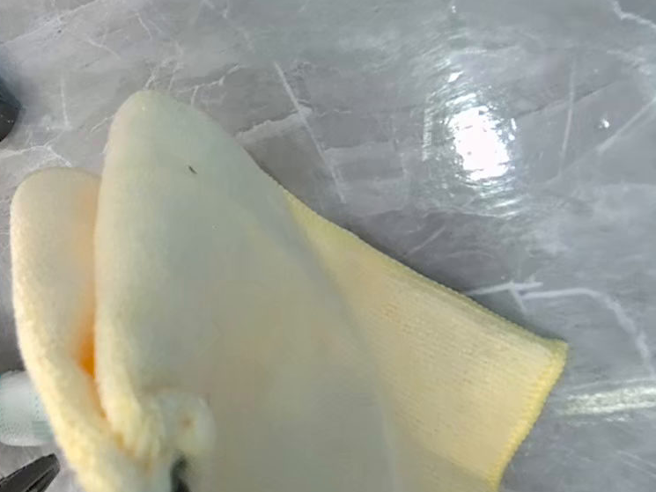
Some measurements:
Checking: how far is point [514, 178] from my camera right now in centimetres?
approximately 23.6 cm
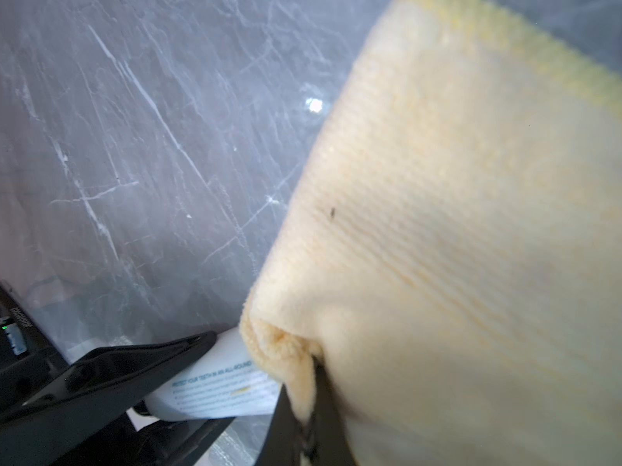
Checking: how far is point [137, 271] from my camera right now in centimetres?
approximately 17.5 cm
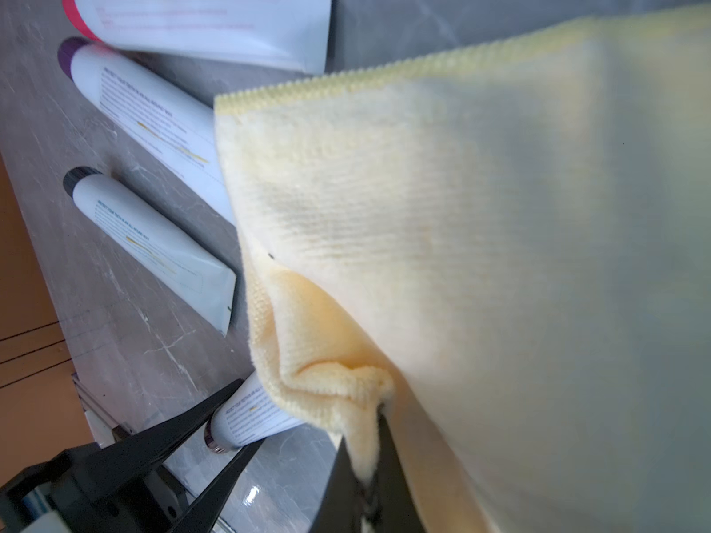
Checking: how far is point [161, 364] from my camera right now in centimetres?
approximately 30.5 cm
